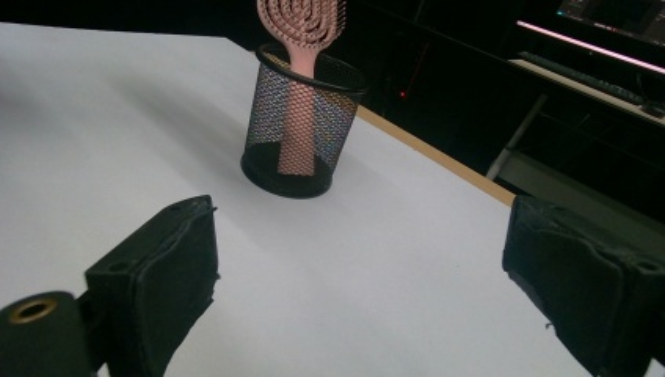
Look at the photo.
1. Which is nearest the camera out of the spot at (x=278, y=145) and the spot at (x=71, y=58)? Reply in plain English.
In the comparison between the spot at (x=278, y=145) and the spot at (x=71, y=58), the closer to the camera is the spot at (x=278, y=145).
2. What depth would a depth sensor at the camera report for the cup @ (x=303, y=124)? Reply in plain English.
The camera is separated from the cup @ (x=303, y=124) by 9.7 inches.
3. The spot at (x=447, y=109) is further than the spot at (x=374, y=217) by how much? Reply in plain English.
Behind the spot at (x=374, y=217), at a greater camera distance, sits the spot at (x=447, y=109), by 54.6 inches.
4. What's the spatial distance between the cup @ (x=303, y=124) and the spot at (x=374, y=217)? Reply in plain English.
The straight-line distance between the cup @ (x=303, y=124) and the spot at (x=374, y=217) is 4.0 inches.
